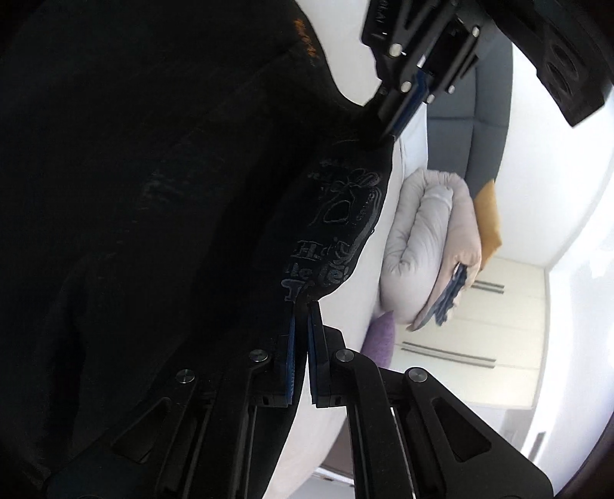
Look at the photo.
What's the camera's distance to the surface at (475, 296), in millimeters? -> Around 1873 millimeters
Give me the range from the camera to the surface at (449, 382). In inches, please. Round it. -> Around 62 inches
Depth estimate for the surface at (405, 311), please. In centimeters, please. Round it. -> Around 92 centimeters
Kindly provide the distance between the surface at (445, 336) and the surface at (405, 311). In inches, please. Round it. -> Around 54 inches
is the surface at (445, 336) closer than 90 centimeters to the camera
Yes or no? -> No
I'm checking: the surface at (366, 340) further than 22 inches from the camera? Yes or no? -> Yes
